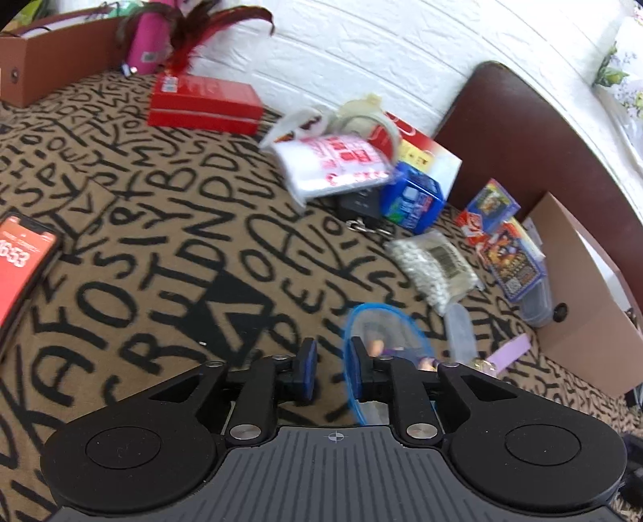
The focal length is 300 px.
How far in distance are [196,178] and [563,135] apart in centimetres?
52.6

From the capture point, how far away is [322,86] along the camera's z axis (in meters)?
0.410

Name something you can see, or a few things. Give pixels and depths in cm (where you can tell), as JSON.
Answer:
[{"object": "bead bag", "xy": [436, 269], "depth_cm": 25.8}, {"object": "phone", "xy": [20, 257]}]

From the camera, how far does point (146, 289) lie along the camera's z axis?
15.1cm

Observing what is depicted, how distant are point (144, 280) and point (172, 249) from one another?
31mm

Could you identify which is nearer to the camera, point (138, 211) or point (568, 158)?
point (138, 211)

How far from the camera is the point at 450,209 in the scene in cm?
44.2

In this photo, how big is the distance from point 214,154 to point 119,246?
0.147 metres

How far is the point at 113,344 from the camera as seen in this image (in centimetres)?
12.2

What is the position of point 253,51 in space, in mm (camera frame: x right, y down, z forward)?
(-131, -362, 380)

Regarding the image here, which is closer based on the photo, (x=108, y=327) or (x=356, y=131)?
(x=108, y=327)

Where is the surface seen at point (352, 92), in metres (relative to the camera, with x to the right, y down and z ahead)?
(0.030, -0.281, 0.408)

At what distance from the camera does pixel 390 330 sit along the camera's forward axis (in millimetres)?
211

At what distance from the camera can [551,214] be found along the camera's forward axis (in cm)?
37.6

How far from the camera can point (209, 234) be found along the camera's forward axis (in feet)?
0.660

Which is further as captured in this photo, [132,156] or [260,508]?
[132,156]

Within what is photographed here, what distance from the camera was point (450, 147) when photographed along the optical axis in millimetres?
416

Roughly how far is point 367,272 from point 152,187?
0.635 ft
